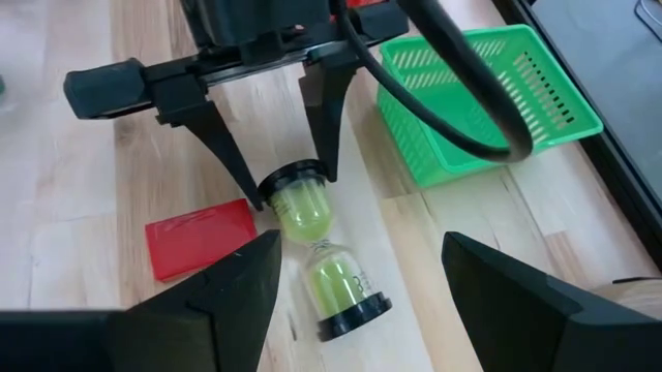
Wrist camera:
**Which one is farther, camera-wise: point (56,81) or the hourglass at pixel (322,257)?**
Point (56,81) lies farther out.

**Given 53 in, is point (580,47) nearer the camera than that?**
No.

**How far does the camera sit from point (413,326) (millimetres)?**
Looks like 223 mm.

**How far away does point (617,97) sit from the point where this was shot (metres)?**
Around 1.867 m.

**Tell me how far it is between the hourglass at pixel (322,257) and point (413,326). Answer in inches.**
Somewhere around 3.1 in.

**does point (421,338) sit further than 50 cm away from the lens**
No.

